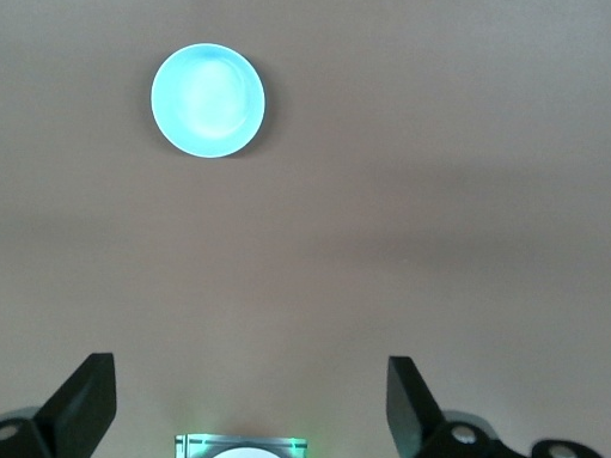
Operator: From this photo, how wide is the blue bowl seen at x=207, y=95 (inches)? Round it. Spell it out.
Robot: Five inches.
